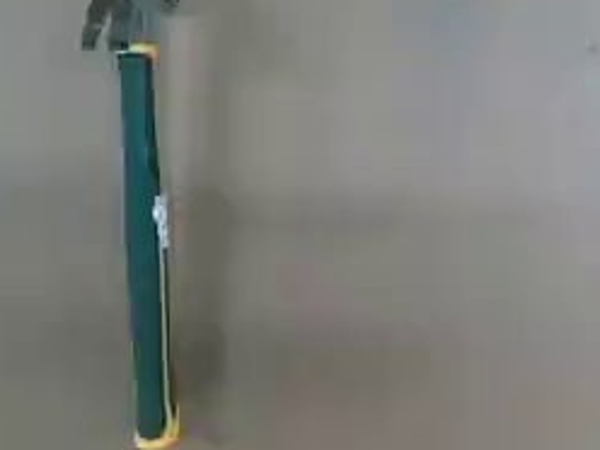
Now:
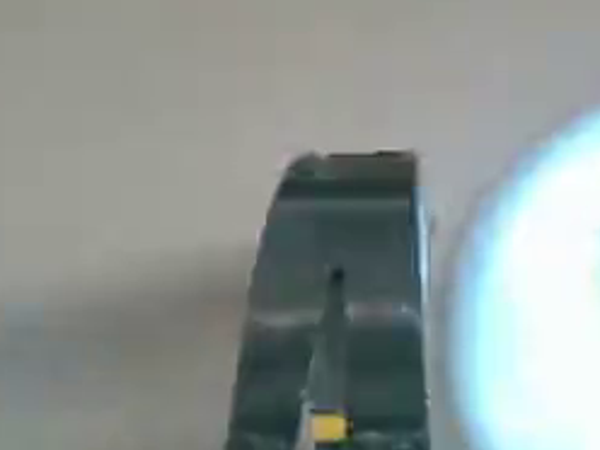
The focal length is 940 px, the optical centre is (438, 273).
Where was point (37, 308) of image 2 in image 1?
out of view
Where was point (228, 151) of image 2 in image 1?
out of view
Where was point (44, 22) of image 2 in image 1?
out of view
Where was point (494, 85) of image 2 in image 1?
out of view
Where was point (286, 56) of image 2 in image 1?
out of view
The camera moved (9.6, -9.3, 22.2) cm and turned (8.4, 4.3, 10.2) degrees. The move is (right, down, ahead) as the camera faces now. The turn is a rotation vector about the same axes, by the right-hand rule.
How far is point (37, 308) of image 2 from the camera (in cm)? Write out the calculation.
In image 1: out of view, so can't triangulate
Depth by eye ≈ 34.2 cm
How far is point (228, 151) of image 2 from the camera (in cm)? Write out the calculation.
In image 1: out of view, so can't triangulate
Depth by eye ≈ 34.6 cm
